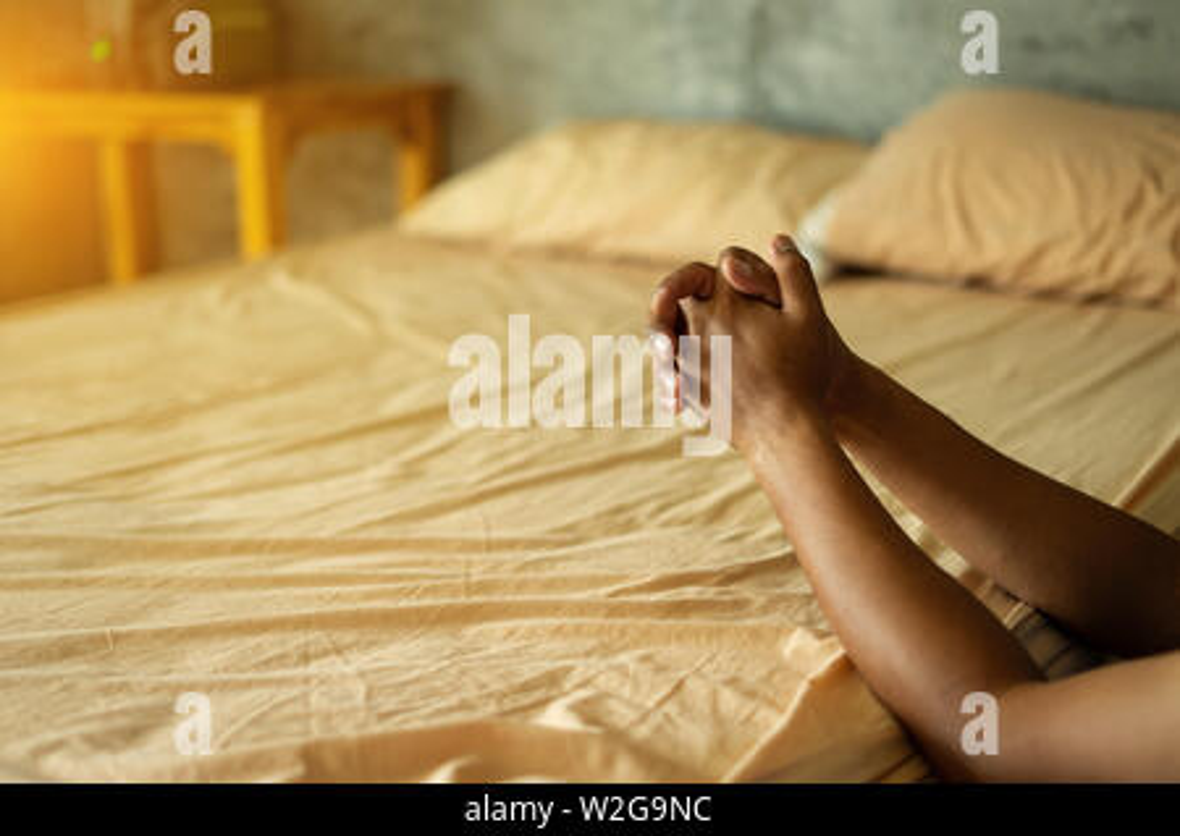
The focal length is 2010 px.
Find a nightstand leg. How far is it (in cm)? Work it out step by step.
Location: (260, 184)
Opposite edges: (260, 108), (260, 255)
Size in the image = 255 - 108 = 147 px
True size ≈ 22.6 cm
Distance from the camera = focal length × true size / size in the image = 2010 × 22.6 / 147 = 309.0 cm
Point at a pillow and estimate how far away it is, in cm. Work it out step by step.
Location: (638, 190)
Opposite edges: (402, 221), (858, 163)
Size in the image = √((858 - 402)² + (221 - 163)²) = 460 px
True size ≈ 65.2 cm
Distance from the camera = focal length × true size / size in the image = 2010 × 65.2 / 460 = 284.9 cm
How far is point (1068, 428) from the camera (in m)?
2.040
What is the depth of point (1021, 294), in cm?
252.5
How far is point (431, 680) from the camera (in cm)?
157.2
